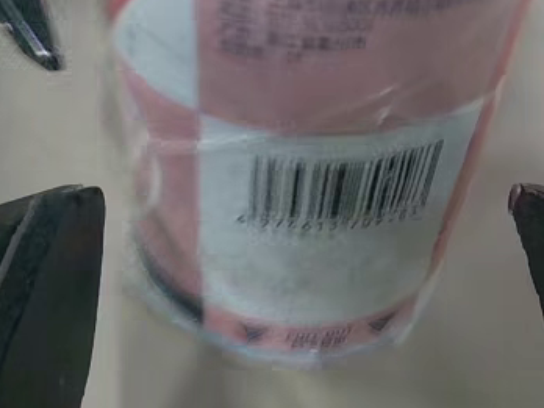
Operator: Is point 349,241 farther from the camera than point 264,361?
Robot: No
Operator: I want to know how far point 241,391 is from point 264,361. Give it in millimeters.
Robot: 7
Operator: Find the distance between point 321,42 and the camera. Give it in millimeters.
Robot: 66
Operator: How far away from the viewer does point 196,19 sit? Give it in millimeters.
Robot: 67
